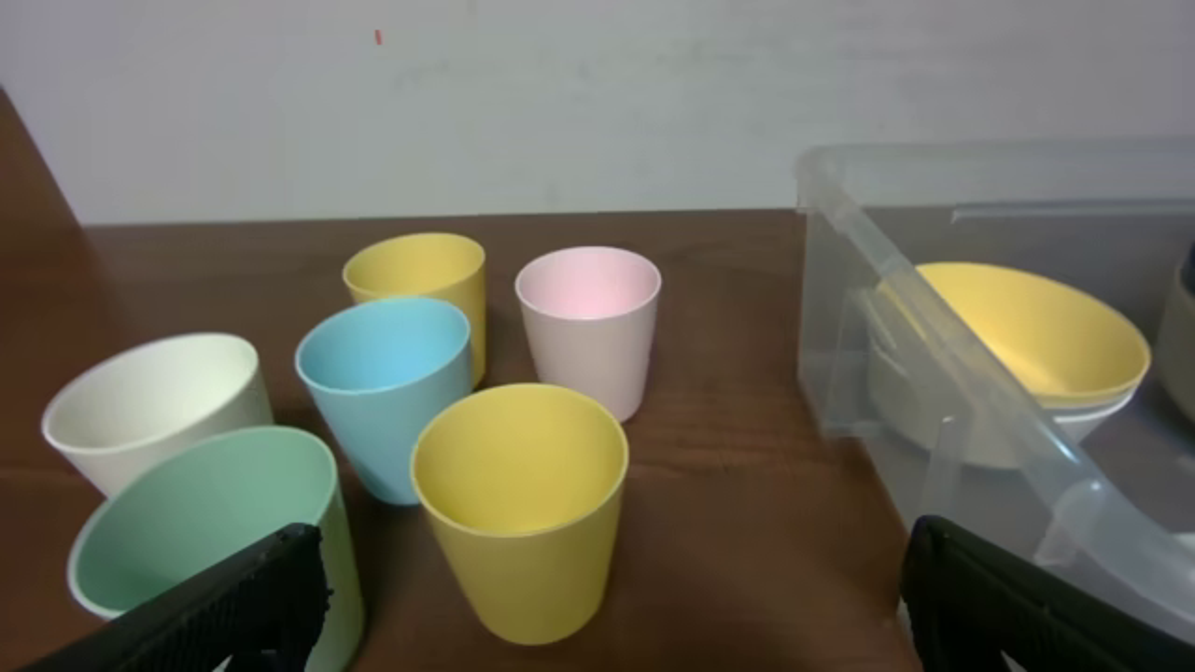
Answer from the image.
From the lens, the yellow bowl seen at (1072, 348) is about 31.2 cm away.
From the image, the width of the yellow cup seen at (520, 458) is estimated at 6.7 cm.
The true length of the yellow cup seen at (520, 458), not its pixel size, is 9.9 cm.
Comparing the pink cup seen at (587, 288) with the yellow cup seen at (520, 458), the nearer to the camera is the yellow cup.
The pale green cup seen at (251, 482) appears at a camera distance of 23.4 cm.
